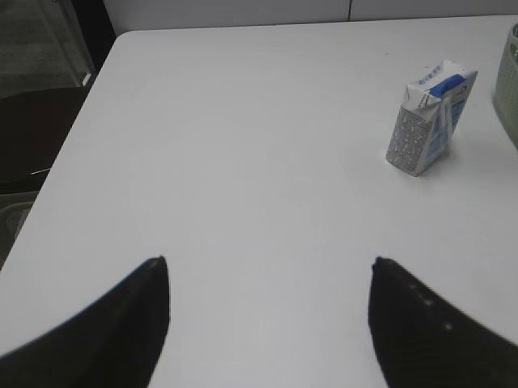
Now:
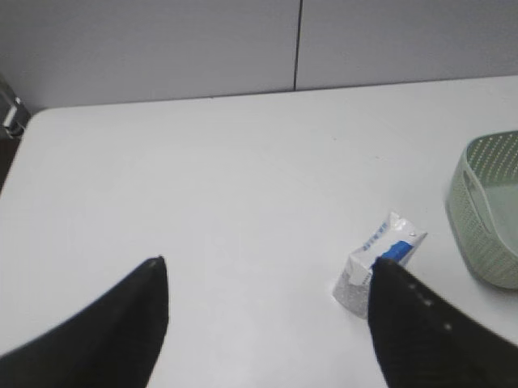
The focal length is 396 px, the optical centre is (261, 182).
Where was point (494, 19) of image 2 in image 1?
out of view
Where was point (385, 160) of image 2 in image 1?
hidden
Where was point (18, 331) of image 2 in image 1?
[120, 172]
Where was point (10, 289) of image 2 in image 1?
[113, 145]
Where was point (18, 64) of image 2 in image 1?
out of view
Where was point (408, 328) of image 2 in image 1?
on the gripper
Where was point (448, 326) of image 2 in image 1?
on the gripper
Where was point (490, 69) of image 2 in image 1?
out of view
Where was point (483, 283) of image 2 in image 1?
out of view
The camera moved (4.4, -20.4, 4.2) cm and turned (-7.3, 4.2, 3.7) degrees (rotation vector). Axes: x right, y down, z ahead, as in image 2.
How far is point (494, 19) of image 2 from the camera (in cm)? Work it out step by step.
Match in image 1: out of view, so can't triangulate
Depth ≈ 55.3 cm
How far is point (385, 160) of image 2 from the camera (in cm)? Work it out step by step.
Match in image 1: hidden, so can't triangulate
Depth ≈ 52.6 cm
